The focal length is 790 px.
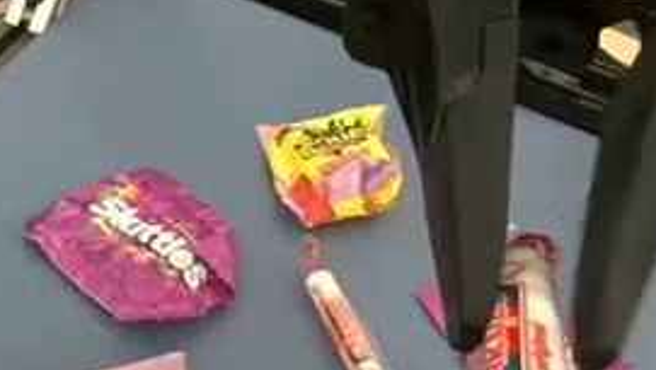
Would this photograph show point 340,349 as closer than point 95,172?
Yes

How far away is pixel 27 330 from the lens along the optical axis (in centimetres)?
29.2

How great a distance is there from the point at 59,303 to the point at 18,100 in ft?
0.390

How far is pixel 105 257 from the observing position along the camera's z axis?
0.321 metres

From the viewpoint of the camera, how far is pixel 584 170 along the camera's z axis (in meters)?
0.470

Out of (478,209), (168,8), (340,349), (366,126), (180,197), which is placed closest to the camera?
(478,209)

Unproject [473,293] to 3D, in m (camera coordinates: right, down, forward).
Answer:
(0.022, 0.016, 0.116)

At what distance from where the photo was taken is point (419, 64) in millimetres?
141

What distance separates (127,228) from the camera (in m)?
0.334

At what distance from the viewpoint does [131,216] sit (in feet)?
1.115

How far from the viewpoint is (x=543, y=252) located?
127 millimetres

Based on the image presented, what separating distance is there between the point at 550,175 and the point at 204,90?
200mm

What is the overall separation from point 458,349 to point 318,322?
0.214m

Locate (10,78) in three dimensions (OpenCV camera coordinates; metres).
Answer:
(-0.142, -0.047, 0.393)

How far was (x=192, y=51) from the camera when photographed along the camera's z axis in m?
0.450

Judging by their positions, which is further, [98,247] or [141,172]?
[141,172]

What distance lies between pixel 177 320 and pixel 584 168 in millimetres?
276

